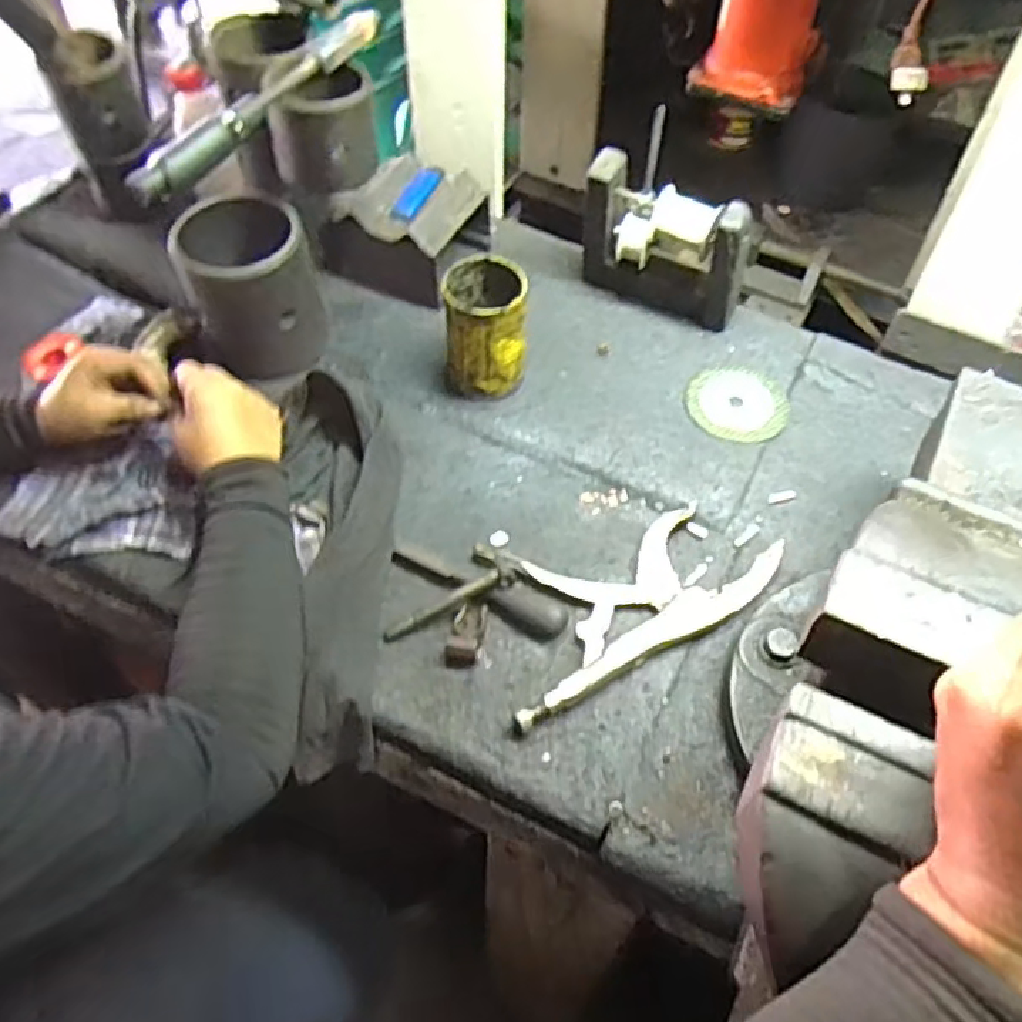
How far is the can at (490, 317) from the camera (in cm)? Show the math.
Opposite edges: (486, 254), (486, 399)
Real size ~ 13.6 cm
Size in pixels = 399 - 254 = 145 px
Focal length ~ 860 px
Depth = focal length * real size / size in pixels = 860 * 13.6 / 145 = 80.7 cm
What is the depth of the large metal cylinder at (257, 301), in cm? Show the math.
Opposite edges: (220, 196), (277, 381)
Real size ~ 18.1 cm
Size in pixels = sqrt((277 - 220)**2 + (381 - 196)**2) = 194 px
Depth = focal length * real size / size in pixels = 860 * 18.1 / 194 = 80.2 cm
